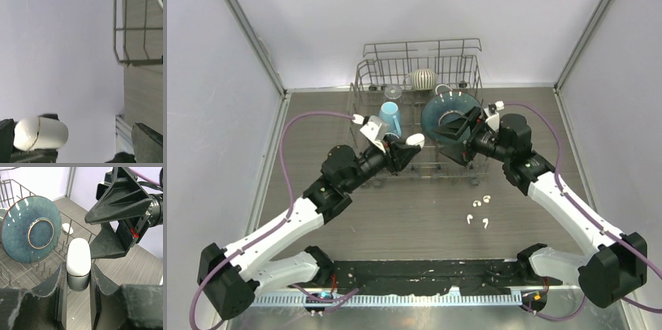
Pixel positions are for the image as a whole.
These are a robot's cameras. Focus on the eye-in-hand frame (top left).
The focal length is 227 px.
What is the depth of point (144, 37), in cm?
59.9
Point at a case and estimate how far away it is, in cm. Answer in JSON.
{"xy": [40, 133], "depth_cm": 17.9}
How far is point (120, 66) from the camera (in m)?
0.83
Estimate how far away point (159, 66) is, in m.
0.55
